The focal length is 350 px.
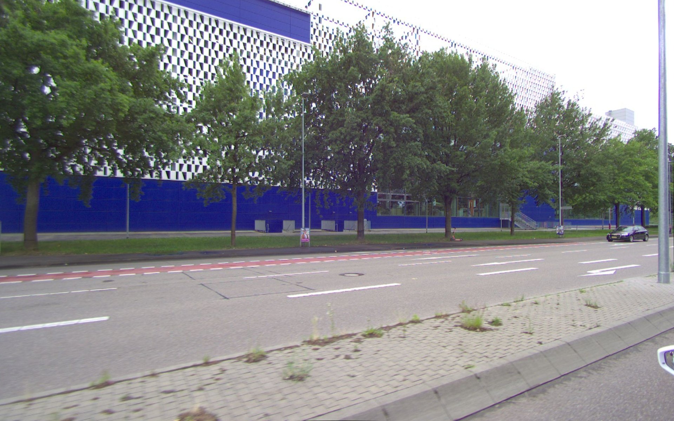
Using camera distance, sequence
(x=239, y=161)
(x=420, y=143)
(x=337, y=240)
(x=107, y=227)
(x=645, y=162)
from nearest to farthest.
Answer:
(x=239, y=161) → (x=337, y=240) → (x=420, y=143) → (x=107, y=227) → (x=645, y=162)

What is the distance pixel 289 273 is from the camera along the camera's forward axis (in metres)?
10.2

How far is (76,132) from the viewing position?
1757cm

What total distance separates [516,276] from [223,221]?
31.3 m

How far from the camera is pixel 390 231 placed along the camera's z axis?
117 ft

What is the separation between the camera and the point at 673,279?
7.34 meters

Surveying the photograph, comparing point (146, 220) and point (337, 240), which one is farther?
point (146, 220)

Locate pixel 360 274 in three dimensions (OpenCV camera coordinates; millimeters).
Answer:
(580, 1667, 9671)

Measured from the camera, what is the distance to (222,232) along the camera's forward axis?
101ft

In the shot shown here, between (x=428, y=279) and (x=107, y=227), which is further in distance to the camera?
(x=107, y=227)

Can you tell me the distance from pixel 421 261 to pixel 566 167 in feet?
114

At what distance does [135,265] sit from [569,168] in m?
42.9

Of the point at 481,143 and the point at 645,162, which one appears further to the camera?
the point at 645,162

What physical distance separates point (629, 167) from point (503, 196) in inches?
1092

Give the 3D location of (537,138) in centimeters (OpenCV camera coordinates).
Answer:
(2324, -843, 4053)

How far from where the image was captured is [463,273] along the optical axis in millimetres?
9834

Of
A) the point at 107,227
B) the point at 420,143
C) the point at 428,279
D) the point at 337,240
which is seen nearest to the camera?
the point at 428,279

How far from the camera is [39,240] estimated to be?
20495 millimetres

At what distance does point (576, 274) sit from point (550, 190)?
132 feet

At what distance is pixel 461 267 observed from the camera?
11302 millimetres

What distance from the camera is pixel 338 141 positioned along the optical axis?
82.5ft

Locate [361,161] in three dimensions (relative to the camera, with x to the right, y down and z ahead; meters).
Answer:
(1.55, -3.55, 24.67)

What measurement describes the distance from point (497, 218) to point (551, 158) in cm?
1971
